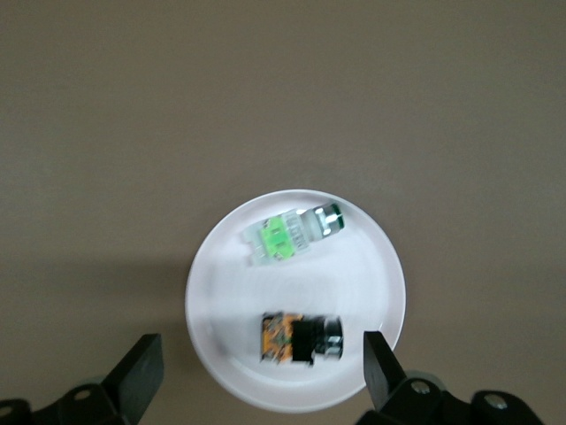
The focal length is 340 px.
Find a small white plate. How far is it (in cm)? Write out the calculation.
Pixel: (348, 276)
Opposite edges: (226, 389), (361, 210)
Size in pixels = √((361 - 226)² + (389 - 210)²) = 224 px
True size ≈ 18.8 cm
Distance from the camera = focal length × true size / size in pixels = 340 × 18.8 / 224 = 28.5 cm
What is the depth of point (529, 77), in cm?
32.8
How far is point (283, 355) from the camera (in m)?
0.274
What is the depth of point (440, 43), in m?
0.323
